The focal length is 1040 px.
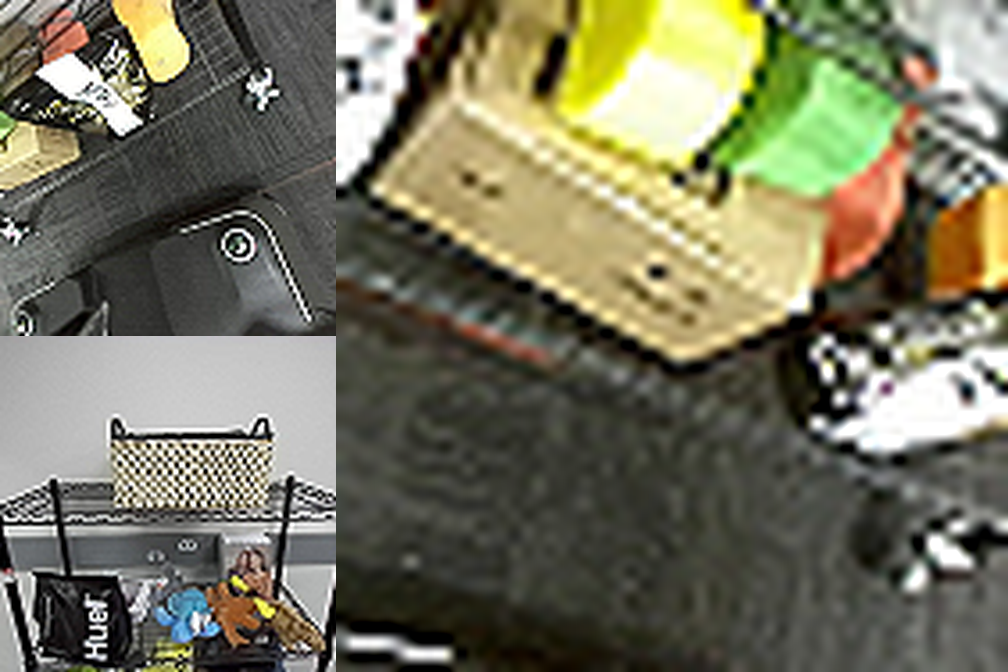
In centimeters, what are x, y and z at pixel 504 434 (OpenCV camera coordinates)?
(-15.4, 9.1, 93.8)

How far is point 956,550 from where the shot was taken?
108.6 cm

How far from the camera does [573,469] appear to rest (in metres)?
0.97

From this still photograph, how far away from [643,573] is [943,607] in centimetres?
40.8

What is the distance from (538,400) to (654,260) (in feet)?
1.08

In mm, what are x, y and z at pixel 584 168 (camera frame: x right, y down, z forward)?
(-52, -99, 624)

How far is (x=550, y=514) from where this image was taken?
37.10 inches

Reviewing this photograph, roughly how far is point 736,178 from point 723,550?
47.4cm

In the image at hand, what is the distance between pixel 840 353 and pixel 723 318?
120mm

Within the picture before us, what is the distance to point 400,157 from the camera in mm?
655

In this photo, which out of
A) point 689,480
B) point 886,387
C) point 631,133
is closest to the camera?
point 631,133

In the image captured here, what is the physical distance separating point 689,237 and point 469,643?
42.3 cm

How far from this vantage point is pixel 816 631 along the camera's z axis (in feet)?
3.55

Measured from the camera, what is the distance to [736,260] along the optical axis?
673 mm

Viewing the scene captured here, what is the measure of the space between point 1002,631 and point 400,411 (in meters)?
0.77

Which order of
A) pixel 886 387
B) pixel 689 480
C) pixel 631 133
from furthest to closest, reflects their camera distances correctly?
pixel 689 480, pixel 886 387, pixel 631 133

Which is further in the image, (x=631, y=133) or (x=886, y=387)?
(x=886, y=387)

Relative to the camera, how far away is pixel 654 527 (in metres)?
1.00

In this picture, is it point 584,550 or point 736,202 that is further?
point 584,550

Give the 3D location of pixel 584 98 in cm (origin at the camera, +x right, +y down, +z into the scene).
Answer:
(-4.9, -13.1, 58.8)

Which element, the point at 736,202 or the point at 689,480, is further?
the point at 689,480

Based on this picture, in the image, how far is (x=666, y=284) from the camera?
2.294 ft

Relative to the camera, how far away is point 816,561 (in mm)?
1107
